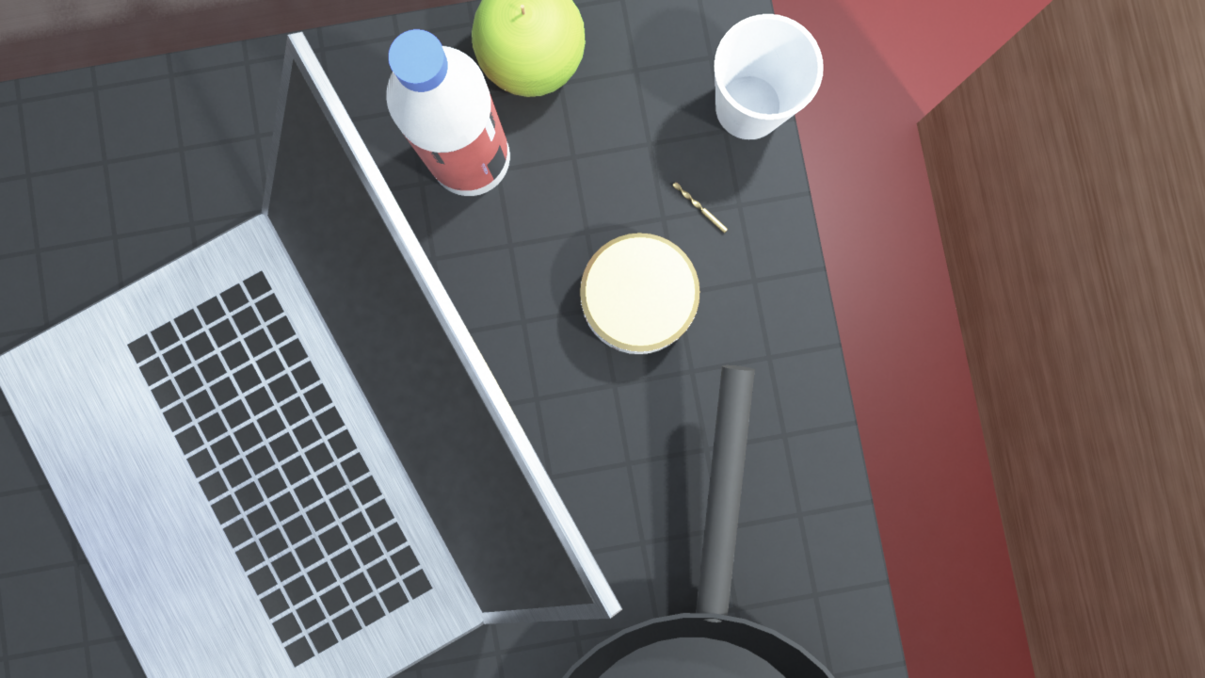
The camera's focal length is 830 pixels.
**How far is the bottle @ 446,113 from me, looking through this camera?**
Around 48.4 cm.

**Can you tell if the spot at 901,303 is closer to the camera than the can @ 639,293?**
No.

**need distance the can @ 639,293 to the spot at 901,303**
Best guess: 76.4 cm.

